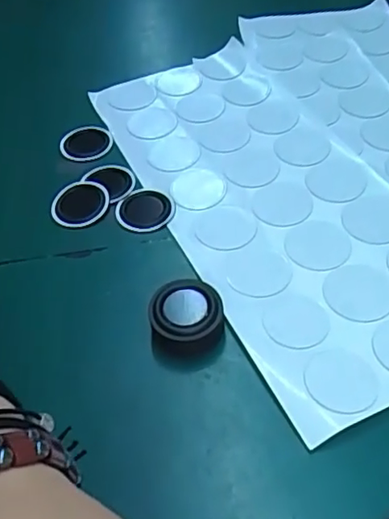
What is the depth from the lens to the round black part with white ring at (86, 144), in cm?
43.1
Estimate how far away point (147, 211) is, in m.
0.38
